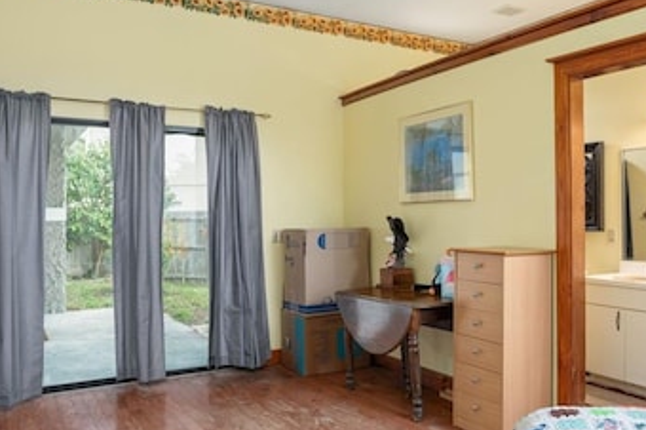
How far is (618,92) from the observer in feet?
13.3

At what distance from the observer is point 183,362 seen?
4.41 metres

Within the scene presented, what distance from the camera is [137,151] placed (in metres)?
4.08

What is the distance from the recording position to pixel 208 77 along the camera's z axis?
174 inches

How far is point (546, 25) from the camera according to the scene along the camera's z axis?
3.03 metres

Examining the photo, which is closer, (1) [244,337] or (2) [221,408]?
(2) [221,408]

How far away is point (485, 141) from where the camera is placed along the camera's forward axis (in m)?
3.48

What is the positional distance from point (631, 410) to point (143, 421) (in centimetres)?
275

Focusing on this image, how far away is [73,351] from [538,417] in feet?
11.6

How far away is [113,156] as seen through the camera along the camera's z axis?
4025 mm

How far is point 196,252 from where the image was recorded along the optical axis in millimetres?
4442

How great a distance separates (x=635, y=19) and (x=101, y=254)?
3.69m

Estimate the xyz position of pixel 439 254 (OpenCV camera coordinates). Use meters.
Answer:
(0.84, 0.28, 3.91)

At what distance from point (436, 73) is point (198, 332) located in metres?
2.68

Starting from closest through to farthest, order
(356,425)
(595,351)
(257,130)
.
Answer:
(356,425)
(595,351)
(257,130)

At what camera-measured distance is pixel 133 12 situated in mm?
4181

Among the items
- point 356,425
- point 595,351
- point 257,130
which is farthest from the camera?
point 257,130

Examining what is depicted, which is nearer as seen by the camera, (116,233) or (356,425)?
(356,425)

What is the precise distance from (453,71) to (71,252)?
2958mm

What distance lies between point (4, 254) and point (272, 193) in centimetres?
192

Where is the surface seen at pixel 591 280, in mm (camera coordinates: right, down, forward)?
(1913, 466, 3816)

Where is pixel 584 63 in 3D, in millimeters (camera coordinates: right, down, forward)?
(1360, -782, 2817)

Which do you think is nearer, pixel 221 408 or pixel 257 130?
pixel 221 408
